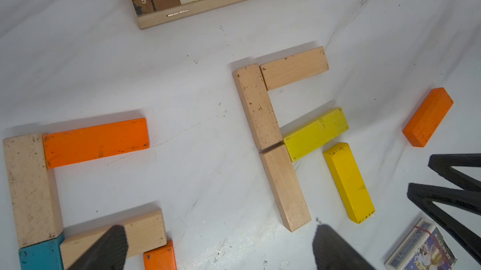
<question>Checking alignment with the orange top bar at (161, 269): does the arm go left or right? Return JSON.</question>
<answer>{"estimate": "left"}</answer>
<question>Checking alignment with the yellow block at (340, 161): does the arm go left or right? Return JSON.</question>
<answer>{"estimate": "right"}</answer>
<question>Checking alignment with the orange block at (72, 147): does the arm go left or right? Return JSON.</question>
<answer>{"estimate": "left"}</answer>
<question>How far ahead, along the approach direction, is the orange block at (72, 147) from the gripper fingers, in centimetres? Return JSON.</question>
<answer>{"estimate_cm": 10.8}</answer>
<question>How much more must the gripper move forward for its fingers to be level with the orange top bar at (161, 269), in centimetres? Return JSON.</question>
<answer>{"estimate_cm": 6.7}</answer>
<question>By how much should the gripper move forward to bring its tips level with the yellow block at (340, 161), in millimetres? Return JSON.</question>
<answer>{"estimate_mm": 158}</answer>
